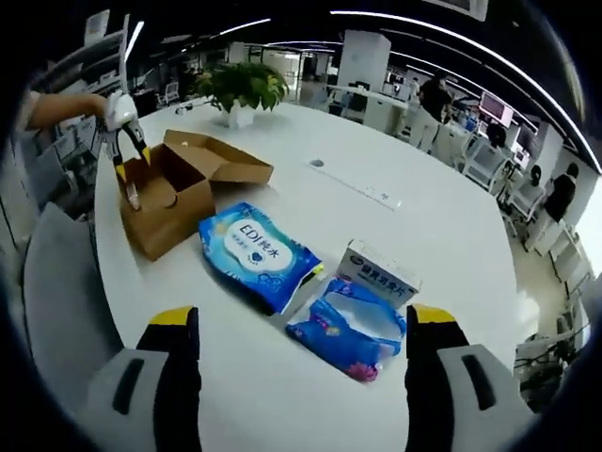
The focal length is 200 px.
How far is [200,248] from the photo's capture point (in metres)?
0.305

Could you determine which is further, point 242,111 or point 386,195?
point 242,111

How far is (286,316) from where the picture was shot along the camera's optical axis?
242 mm

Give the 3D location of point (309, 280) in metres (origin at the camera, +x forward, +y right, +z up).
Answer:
(0.286, 0.012, -0.085)

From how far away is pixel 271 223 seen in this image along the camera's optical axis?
12.21 inches

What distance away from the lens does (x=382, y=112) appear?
8.189 feet

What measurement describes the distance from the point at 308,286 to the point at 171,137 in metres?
0.513

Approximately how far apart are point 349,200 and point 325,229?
0.113 meters

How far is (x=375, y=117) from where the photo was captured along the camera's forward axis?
2.609 metres

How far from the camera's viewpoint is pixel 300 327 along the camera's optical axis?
20.5cm

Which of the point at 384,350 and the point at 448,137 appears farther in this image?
the point at 448,137

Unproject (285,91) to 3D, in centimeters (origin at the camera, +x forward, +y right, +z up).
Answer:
(73.3, -7.3, 57.3)

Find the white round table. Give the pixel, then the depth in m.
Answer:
(442, 235), 0.380 m

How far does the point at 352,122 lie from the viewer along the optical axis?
91.7cm

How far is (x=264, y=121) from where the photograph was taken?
31.97 inches

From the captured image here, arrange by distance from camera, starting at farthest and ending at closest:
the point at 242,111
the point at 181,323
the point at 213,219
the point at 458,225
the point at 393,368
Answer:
the point at 242,111
the point at 458,225
the point at 213,219
the point at 393,368
the point at 181,323

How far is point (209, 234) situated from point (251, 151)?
0.379 metres

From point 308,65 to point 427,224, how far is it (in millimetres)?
6291
